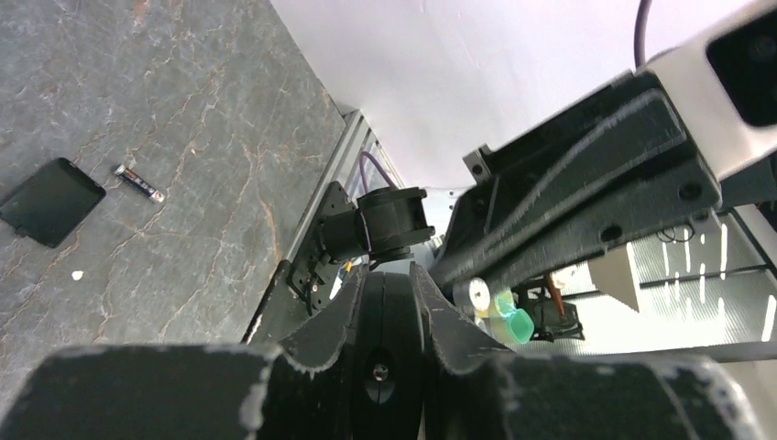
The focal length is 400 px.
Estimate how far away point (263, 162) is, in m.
0.478
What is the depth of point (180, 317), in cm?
33.5
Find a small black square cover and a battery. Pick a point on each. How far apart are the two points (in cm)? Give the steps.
Small black square cover: pixel (52, 201), depth ≈ 27.0 cm
Battery: pixel (122, 171), depth ≈ 31.4 cm
Gap across the image ≈ 3.1 cm
Depth gap = 31.4 - 27.0 = 4.4 cm
Straight-line distance = √(gap across the image² + depth gap²) = √(3.1² + 4.4²) = 5.4 cm
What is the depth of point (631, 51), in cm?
60.5
